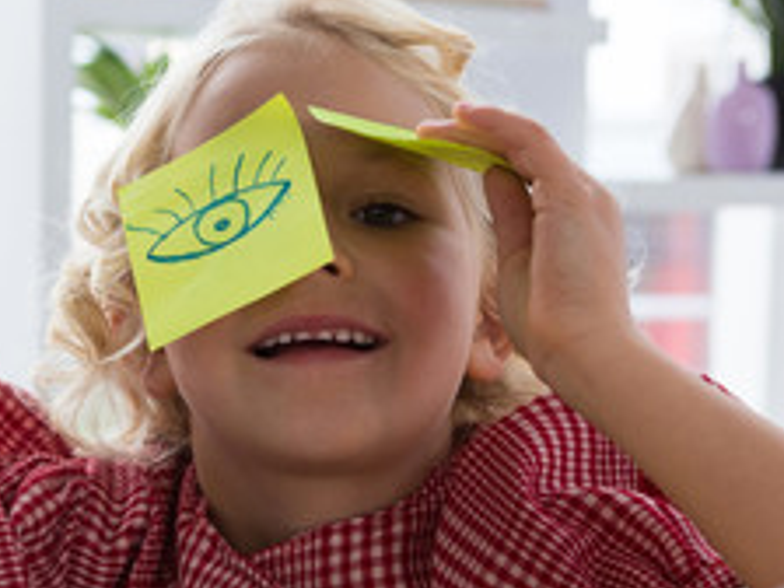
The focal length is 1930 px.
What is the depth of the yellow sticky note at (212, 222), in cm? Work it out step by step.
Edge pixels: (129, 266), (314, 176)
Actual span ≈ 9.6 cm
Span in pixels = sqrt((314 - 129)^2 + (266 - 176)^2) = 206 px
Distance = focal length * actual span / span in pixels = 1930 * 9.6 / 206 = 89.9 cm
